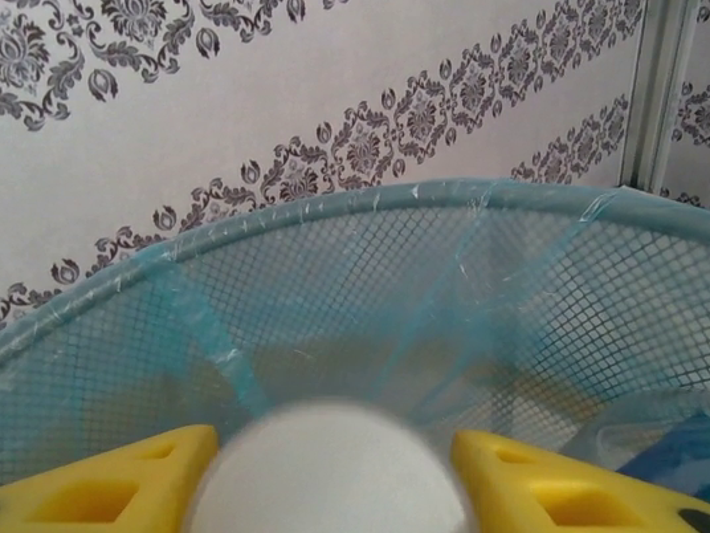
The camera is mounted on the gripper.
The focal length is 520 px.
**Question:** What is the distance between the camera and the patterned wall at pixel (180, 88)? A rough figure will do.
**Answer:** 27 centimetres

**Question:** Measure how far the patterned wall at pixel (180, 88) and the light-blue bag at pixel (445, 326) are from each other. A rough figure will do.
**Answer:** 19 centimetres

**Question:** depth check: the point at (194, 114) vs the bin at pixel (353, 273), which is farther
**Answer:** the point at (194, 114)

